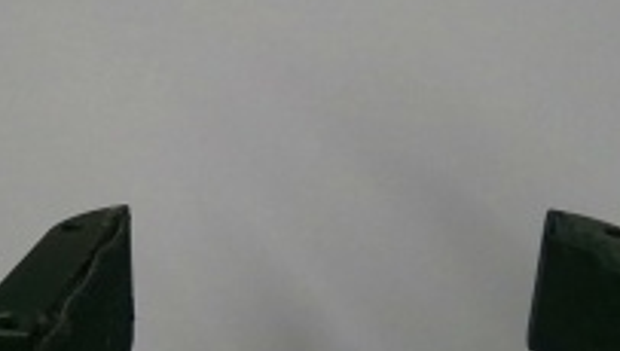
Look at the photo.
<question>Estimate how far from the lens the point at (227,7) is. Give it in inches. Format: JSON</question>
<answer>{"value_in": 9.5}</answer>
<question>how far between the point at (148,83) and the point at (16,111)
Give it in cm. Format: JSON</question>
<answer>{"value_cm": 4.7}</answer>
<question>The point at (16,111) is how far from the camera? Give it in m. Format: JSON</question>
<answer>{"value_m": 0.224}</answer>
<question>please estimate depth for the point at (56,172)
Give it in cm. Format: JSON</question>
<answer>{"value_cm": 20.7}</answer>
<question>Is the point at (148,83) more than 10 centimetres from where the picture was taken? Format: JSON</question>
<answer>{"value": true}</answer>
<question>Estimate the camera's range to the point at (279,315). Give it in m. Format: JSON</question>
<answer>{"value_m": 0.173}</answer>
